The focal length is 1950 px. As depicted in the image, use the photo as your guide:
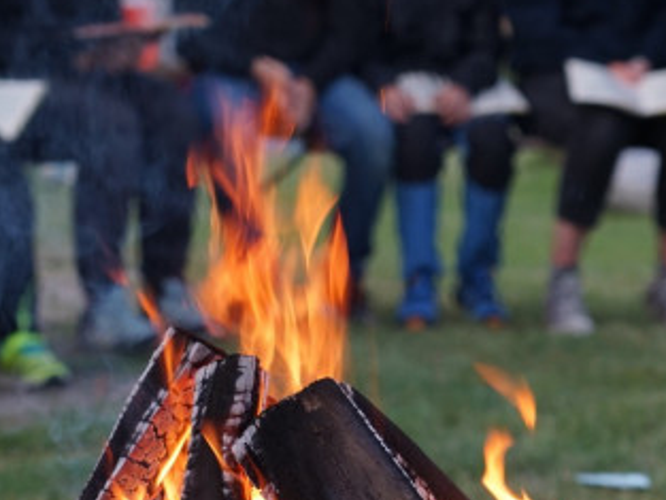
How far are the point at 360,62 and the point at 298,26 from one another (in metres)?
0.31

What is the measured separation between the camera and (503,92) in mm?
7752

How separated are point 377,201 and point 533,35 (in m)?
0.89

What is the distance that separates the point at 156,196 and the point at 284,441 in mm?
4885

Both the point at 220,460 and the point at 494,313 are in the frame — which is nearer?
the point at 220,460

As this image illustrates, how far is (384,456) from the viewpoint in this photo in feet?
7.82

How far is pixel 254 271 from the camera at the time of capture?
2.85 metres

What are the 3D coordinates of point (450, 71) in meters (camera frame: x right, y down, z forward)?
(0.47, -0.72, 7.89)

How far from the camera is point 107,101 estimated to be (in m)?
7.01

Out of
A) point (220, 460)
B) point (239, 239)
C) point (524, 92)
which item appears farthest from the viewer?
point (524, 92)

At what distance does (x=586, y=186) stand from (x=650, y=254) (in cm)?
358

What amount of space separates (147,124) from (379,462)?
16.0ft

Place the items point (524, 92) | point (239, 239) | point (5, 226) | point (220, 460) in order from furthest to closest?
point (524, 92) > point (5, 226) > point (239, 239) > point (220, 460)

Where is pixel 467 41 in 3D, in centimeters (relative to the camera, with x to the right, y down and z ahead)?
(54, -84, 791)

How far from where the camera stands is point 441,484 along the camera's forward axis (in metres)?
2.61

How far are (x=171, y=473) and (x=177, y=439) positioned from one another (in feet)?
0.15

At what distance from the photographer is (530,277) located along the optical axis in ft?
31.4

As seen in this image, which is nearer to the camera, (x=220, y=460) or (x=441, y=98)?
(x=220, y=460)

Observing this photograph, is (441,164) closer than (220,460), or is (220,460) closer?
(220,460)

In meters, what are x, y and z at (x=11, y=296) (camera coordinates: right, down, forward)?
(-1.10, 0.16, 6.68)

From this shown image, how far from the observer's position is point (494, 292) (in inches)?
308

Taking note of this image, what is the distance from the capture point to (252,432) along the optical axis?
2.37 m

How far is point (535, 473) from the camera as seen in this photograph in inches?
189
